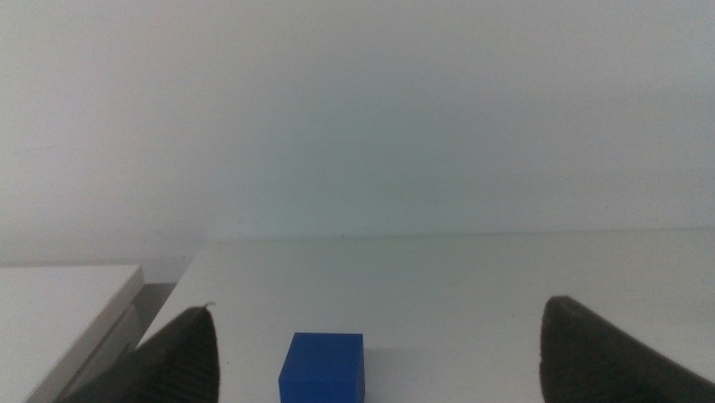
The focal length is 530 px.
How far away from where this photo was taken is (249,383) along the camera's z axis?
40.9 centimetres

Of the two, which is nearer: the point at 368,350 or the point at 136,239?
the point at 368,350

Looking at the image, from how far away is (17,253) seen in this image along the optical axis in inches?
26.15

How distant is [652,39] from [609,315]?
0.290 m

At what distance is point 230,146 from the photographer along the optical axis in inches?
23.87

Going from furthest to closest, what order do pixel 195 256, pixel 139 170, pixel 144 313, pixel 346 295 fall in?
pixel 195 256
pixel 139 170
pixel 144 313
pixel 346 295

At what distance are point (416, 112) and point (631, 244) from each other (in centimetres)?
28.3

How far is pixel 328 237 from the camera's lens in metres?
0.646

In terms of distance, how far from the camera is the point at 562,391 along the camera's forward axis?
0.352ft

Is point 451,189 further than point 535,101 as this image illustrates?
Yes

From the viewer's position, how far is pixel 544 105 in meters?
0.579

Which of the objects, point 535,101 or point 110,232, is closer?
point 535,101

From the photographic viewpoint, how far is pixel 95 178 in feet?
2.051

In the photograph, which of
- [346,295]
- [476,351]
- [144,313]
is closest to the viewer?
[476,351]

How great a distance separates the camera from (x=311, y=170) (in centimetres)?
61.4

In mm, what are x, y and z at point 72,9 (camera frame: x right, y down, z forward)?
(-295, -198, 555)

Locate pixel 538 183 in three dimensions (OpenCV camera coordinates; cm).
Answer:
(20.8, -2.0, 61.3)

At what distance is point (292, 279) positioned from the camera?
56.1 centimetres

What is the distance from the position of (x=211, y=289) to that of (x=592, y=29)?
1.553 ft

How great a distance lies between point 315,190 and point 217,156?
0.118 m

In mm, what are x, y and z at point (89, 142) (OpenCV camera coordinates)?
(-303, -67, 609)

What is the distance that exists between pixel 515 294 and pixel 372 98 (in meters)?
0.253

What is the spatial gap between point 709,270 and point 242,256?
19.52 inches
